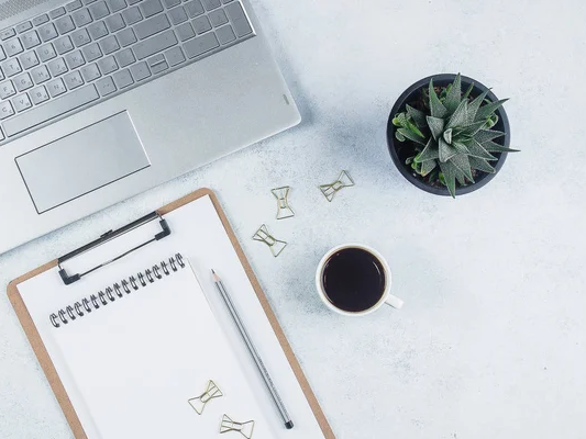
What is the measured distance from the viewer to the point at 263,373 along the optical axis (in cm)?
77

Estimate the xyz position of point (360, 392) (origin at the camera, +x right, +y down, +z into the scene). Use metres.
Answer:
(0.09, 0.23, 0.79)

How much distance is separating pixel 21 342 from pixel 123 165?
277 millimetres

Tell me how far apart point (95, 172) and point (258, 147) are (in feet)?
0.72

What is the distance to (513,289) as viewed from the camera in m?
0.81

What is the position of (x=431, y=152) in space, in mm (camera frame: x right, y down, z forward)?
(156, -76, 663)

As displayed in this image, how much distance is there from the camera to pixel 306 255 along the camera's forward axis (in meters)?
0.80

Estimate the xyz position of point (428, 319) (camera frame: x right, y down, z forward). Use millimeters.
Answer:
(184, 137, 799)

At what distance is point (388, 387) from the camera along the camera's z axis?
792 millimetres

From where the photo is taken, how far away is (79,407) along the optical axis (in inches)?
30.0

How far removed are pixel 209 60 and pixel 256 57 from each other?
6 centimetres

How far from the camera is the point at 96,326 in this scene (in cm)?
76

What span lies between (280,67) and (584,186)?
450 mm

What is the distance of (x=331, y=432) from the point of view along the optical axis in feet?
2.56

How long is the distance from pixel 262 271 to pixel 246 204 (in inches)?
3.7

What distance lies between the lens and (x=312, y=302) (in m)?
0.79

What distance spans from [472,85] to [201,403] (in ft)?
1.71

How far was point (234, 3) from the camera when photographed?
764 millimetres
